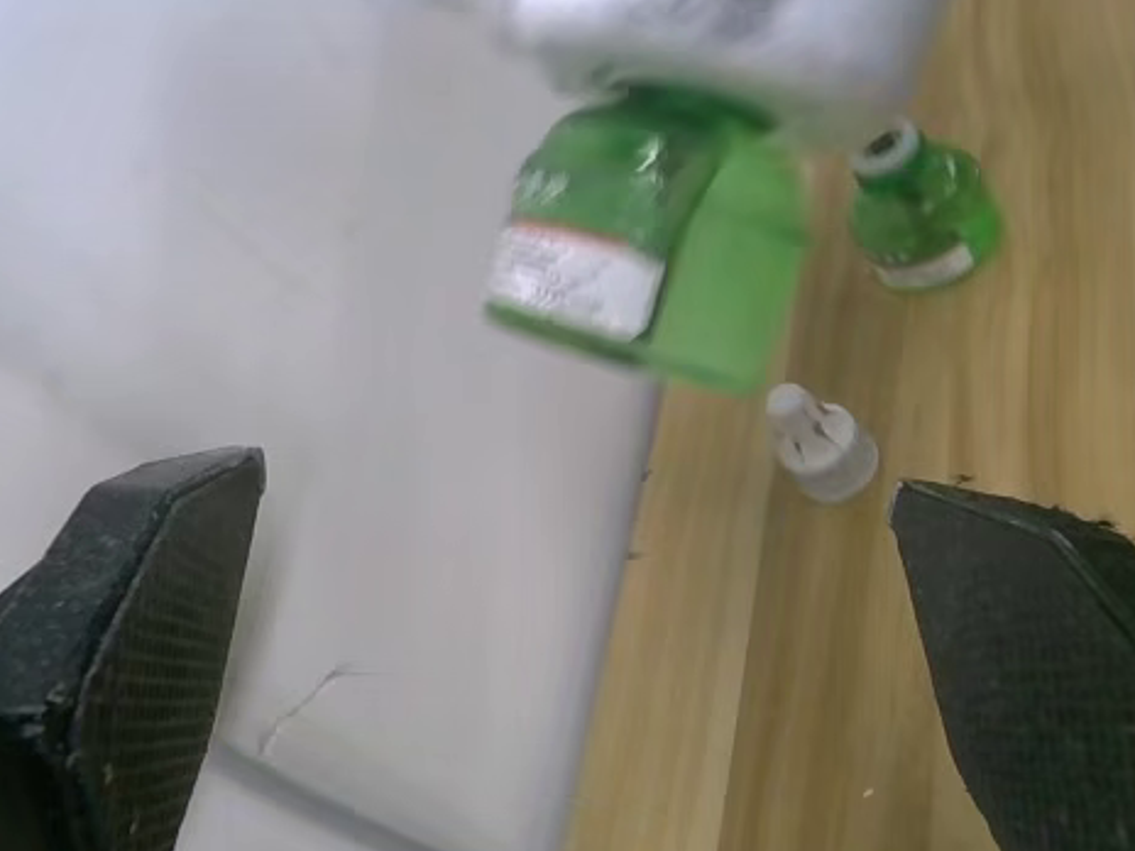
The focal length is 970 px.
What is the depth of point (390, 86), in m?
0.31
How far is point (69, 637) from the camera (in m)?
0.07
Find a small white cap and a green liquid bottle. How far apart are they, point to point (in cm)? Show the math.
Small white cap: at (815, 443), depth: about 31.8 cm
Green liquid bottle: at (654, 250), depth: about 13.9 cm
Offset in the image plane: about 8.4 cm
Depth offset = 31.8 - 13.9 = 17.9 cm
Total distance = sqrt(offset in the image plane^2 + depth offset^2) = sqrt(8.4^2 + 17.9^2) = 19.8 cm
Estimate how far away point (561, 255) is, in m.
0.14
